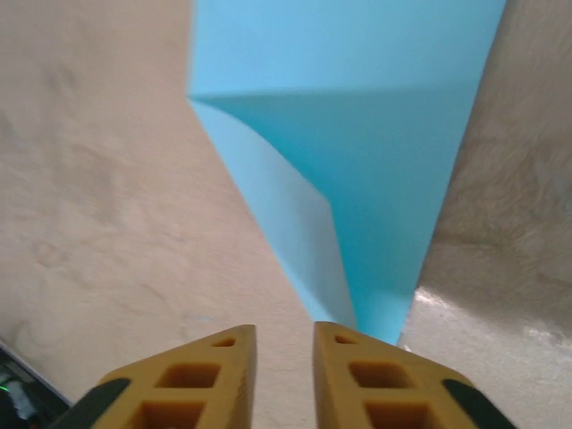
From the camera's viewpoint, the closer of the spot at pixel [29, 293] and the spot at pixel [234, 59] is the spot at pixel [234, 59].
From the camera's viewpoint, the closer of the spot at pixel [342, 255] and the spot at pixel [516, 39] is the spot at pixel [516, 39].
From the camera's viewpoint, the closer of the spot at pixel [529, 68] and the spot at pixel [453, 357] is the spot at pixel [529, 68].
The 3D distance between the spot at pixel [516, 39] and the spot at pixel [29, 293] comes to 34.6 cm.
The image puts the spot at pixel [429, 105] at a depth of 9.3 cm.
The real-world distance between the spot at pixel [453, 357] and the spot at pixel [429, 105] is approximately 7.6 cm.
